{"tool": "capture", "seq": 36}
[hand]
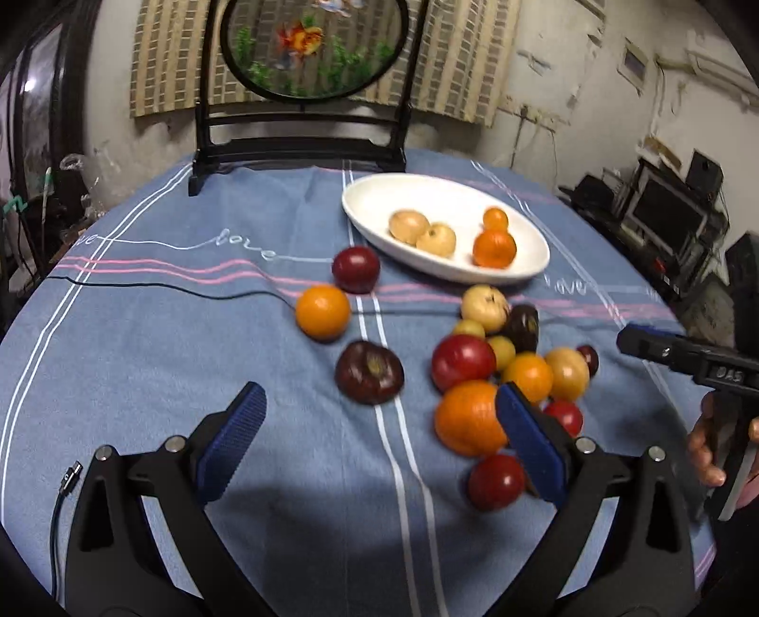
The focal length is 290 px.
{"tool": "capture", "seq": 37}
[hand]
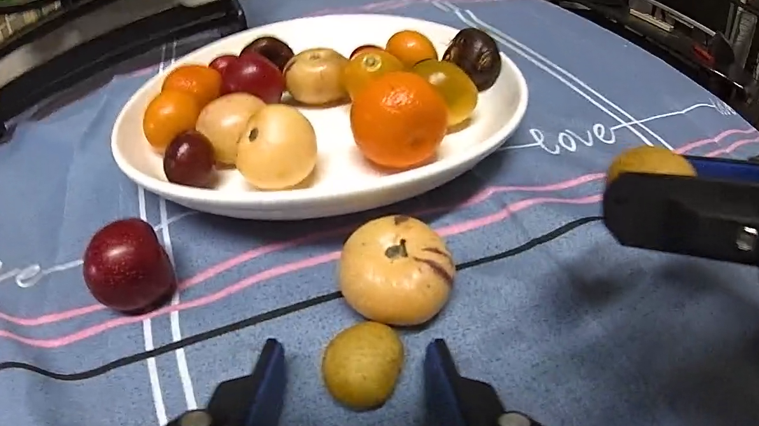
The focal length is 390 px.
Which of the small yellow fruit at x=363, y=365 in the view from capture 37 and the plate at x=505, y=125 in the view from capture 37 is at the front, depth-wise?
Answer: For the small yellow fruit at x=363, y=365 in the view from capture 37 versus the plate at x=505, y=125 in the view from capture 37, closer to the camera is the small yellow fruit.
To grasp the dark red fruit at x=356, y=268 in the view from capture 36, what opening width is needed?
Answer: The dark red fruit at x=356, y=268 in the view from capture 36 is roughly 1.5 in across.
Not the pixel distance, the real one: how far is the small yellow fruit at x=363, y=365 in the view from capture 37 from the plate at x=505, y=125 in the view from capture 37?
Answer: The straight-line distance between the small yellow fruit at x=363, y=365 in the view from capture 37 and the plate at x=505, y=125 in the view from capture 37 is 4.9 in.
